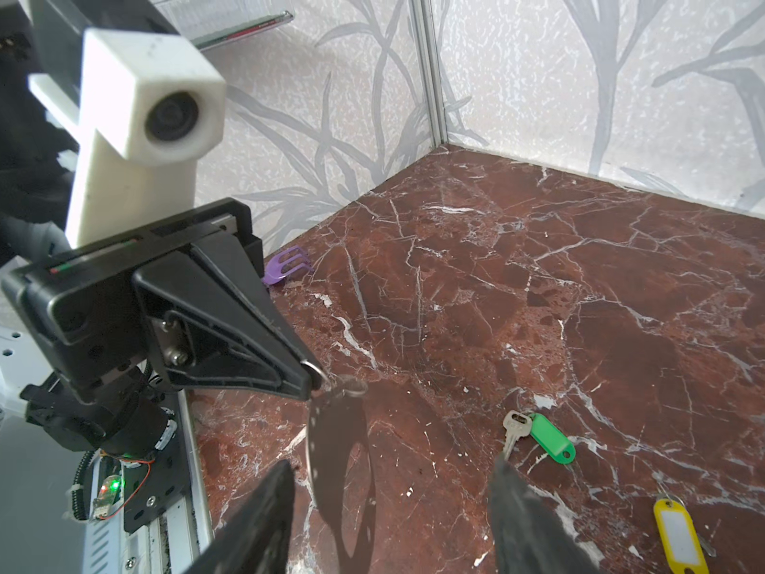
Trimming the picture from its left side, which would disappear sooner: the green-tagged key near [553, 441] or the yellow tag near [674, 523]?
the green-tagged key
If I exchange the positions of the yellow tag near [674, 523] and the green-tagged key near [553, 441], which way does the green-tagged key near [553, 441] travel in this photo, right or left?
right
